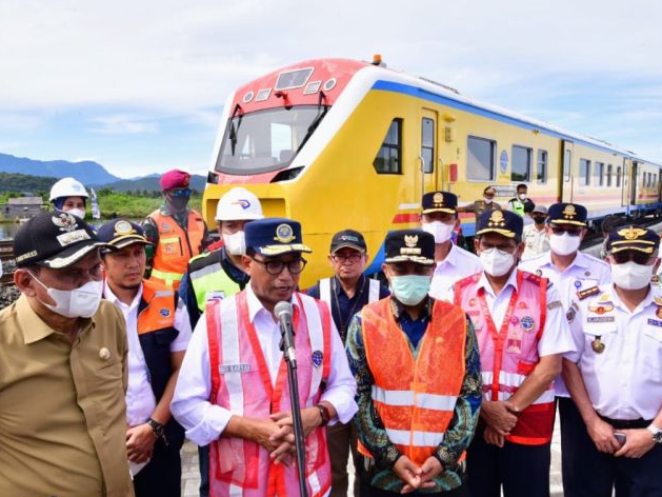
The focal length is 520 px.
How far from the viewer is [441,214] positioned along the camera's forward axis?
176 inches

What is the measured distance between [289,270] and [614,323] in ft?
5.49

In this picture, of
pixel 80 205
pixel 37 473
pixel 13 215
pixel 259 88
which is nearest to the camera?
pixel 37 473

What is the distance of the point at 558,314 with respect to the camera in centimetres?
257

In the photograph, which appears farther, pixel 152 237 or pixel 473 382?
pixel 152 237

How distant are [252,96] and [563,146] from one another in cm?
894

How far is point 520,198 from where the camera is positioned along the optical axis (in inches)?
369

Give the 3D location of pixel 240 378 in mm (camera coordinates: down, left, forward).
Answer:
(515, 358, 2039)

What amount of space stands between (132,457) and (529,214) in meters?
8.43

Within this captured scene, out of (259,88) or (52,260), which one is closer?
(52,260)

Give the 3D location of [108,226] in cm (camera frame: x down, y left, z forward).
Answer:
(-11, 115, 269)

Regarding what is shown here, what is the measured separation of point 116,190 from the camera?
64.6 metres

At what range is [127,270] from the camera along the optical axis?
253cm

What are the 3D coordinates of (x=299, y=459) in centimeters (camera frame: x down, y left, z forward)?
(60, 9, 146)

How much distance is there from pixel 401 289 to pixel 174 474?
4.77 feet

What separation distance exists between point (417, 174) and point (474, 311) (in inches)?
194

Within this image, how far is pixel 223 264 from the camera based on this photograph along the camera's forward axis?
3310 mm

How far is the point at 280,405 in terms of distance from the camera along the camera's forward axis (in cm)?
203

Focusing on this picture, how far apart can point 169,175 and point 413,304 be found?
324cm

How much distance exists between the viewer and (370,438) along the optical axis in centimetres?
222

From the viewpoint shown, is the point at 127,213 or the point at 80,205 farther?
the point at 127,213

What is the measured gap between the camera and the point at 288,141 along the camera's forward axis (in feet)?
21.8

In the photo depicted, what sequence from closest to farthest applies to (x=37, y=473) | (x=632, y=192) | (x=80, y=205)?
1. (x=37, y=473)
2. (x=80, y=205)
3. (x=632, y=192)
